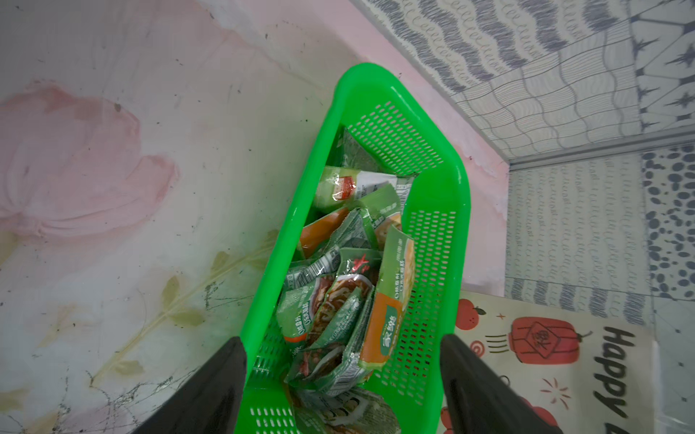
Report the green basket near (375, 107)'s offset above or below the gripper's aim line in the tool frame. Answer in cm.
In the gripper frame, the vertical correction needed to align with the green basket near (375, 107) is 6.0 cm up.

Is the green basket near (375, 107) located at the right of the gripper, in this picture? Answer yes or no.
yes

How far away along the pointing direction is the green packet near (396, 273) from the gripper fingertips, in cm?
Along where the gripper points, the separation between its tips and the green packet near (396, 273) is 13.6 cm.

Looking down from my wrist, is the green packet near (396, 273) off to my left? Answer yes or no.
no

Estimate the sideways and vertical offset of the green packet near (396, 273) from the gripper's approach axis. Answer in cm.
In the end effector's frame, pointing the fingers straight at the green packet near (396, 273) calls for a shift of 5.6 cm right and 8.0 cm down.

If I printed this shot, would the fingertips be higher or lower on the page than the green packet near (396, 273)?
In the shot, the fingertips appear lower than the green packet near (396, 273).

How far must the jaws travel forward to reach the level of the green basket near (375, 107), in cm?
Projected onto the approach axis, the distance from the fingertips to the green basket near (375, 107) comes to 25.5 cm.

